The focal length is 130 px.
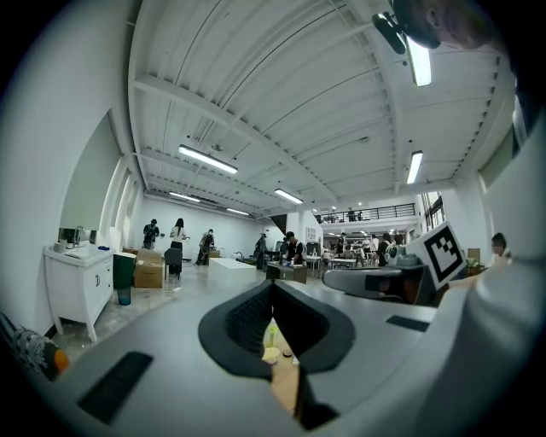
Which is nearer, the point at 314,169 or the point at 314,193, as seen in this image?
the point at 314,169

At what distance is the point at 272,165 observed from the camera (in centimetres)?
279.2

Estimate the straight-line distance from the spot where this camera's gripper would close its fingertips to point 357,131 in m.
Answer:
2.469

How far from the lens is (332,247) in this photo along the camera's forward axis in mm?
4928

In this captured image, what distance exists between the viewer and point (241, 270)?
281.4 centimetres

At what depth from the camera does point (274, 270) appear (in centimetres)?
285.2

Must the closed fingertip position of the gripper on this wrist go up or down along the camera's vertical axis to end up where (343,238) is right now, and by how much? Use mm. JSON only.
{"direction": "down", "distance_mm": 734}

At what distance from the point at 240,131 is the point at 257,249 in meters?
4.685

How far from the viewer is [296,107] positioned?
139.5cm

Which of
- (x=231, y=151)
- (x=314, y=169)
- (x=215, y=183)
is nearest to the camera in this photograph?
(x=231, y=151)

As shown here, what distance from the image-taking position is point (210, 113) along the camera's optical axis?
1289 mm

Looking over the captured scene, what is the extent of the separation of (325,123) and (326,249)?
184.62 inches

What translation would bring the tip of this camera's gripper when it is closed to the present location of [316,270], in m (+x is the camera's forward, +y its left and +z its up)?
(4.735, -1.817, -2.039)

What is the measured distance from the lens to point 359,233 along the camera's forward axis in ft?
14.927

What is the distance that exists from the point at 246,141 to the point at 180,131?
1.241 metres

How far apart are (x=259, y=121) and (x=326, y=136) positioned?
110.7cm

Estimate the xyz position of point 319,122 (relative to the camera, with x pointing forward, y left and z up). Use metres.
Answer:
(1.584, -0.722, 1.443)

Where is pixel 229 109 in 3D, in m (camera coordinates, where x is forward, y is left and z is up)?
(1.448, 0.585, 1.553)

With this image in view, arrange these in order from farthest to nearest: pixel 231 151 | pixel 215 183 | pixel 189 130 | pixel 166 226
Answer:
pixel 166 226
pixel 215 183
pixel 231 151
pixel 189 130

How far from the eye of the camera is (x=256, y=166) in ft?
9.438

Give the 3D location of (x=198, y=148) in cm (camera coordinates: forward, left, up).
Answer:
(223.7, 149.9, 145.9)

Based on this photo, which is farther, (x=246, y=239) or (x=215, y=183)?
(x=246, y=239)

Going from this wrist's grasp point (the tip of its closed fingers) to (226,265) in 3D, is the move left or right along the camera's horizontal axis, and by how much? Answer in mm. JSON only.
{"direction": "left", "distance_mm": 1078}

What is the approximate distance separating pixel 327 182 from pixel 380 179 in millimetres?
1504

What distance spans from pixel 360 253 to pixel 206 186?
250.37 inches

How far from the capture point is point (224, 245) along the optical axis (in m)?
5.581

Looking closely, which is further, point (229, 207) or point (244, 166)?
point (229, 207)
